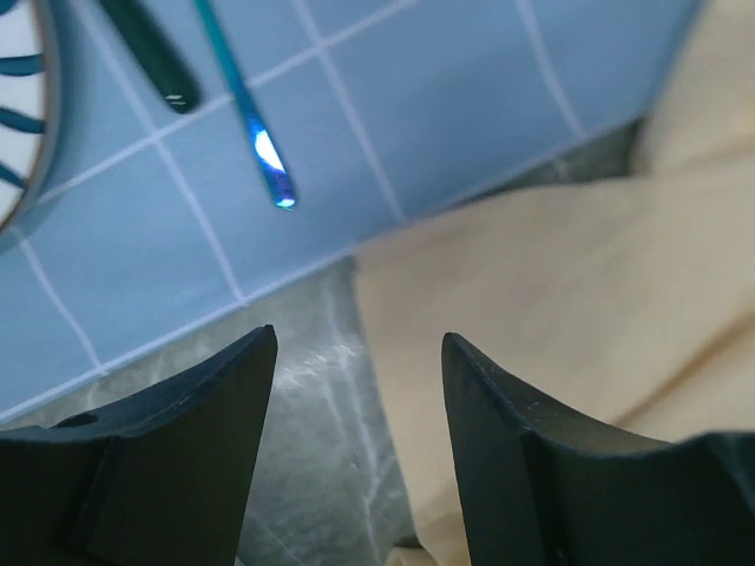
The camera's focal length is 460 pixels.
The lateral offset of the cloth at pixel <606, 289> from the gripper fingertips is 116 mm right.
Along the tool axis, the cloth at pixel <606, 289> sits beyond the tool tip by 59 mm.
